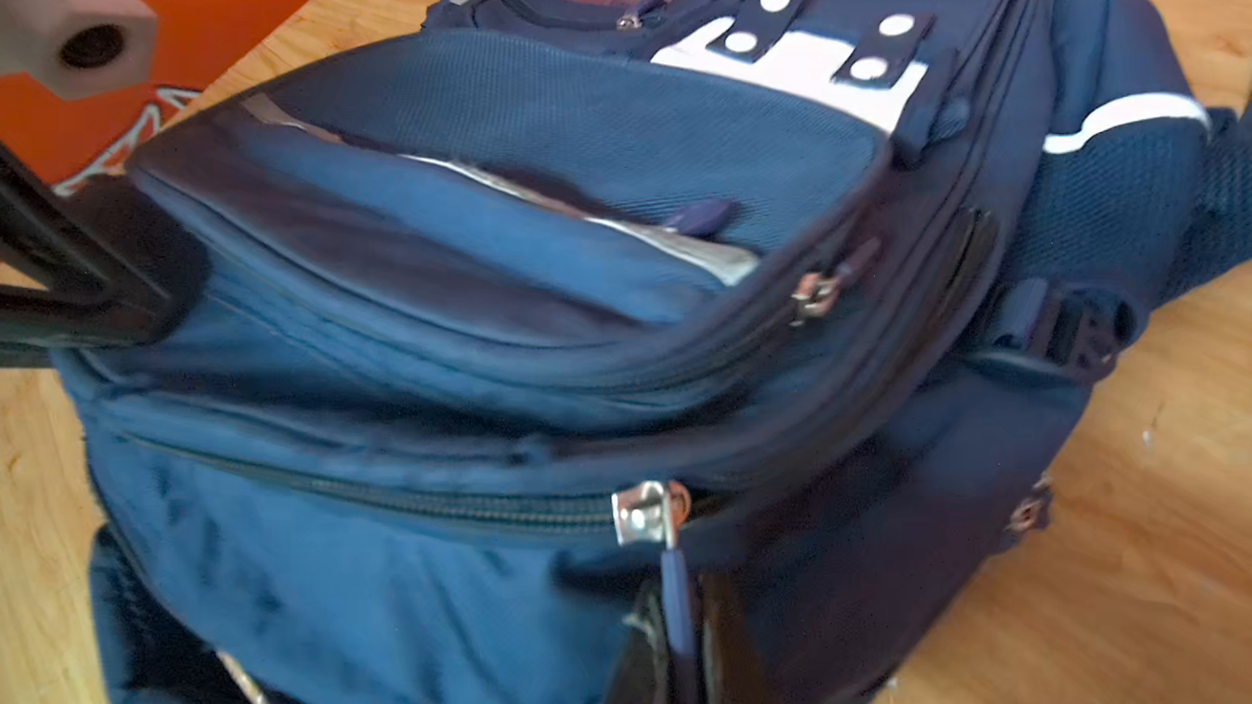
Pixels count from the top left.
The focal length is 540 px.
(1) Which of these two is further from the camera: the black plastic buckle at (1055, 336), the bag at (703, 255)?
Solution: black plastic buckle
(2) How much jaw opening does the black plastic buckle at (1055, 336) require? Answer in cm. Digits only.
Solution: 4.7
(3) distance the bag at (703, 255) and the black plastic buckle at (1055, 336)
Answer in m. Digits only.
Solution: 0.136
